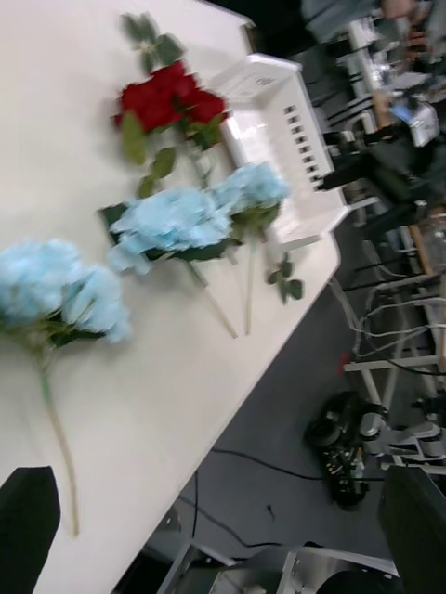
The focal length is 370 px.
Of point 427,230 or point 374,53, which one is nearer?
point 374,53

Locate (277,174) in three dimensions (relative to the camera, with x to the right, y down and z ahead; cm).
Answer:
(13.9, -30.5, 89.8)

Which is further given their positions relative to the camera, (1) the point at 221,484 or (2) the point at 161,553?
(1) the point at 221,484

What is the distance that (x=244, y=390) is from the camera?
2.063 feet

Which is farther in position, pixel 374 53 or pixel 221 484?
pixel 374 53

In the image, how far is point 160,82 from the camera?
0.535 meters

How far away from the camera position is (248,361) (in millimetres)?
654

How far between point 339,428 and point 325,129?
1.732 m

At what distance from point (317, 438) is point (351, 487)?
0.393 m

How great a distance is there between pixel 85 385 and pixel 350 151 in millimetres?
1155

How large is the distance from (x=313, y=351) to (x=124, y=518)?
87.50 inches

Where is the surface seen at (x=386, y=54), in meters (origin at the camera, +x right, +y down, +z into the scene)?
(1.170, -1.720, 2.542)

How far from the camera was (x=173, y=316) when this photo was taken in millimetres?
531

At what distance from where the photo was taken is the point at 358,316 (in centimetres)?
324.4

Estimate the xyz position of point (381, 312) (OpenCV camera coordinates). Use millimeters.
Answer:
(1609, 151, 3646)

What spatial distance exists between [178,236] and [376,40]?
111.93 inches

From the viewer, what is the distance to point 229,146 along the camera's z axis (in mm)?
751

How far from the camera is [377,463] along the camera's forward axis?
2.699 meters

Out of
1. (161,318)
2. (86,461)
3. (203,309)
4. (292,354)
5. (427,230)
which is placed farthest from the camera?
(427,230)

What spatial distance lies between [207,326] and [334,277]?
2670mm

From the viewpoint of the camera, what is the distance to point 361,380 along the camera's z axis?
303.3cm

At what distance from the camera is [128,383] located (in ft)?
1.475

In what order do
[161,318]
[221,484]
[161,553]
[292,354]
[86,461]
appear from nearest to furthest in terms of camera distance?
[86,461], [161,318], [161,553], [221,484], [292,354]
